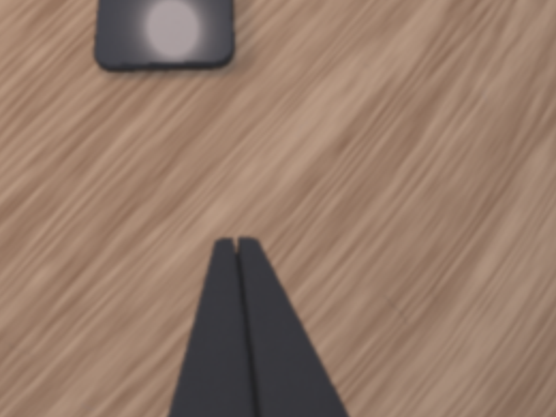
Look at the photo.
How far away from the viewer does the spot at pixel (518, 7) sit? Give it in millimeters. It's about 287 mm away.
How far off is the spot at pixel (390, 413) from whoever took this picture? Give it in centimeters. Close to 24.4 cm.
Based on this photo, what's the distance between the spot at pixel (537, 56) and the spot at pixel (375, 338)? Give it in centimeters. It's about 18.1 cm.
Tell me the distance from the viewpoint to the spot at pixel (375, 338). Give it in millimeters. It's 249 mm away.
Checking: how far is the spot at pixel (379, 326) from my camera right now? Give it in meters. It's about 0.250 m away.
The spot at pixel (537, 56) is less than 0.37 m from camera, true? yes
